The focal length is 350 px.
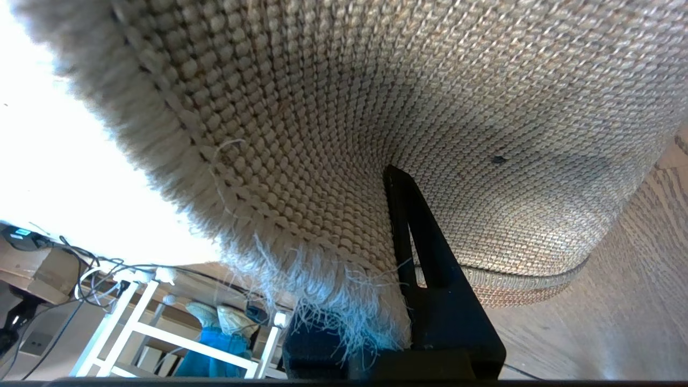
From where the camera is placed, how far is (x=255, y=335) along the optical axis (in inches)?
51.08

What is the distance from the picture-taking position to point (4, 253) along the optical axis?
98.9 cm
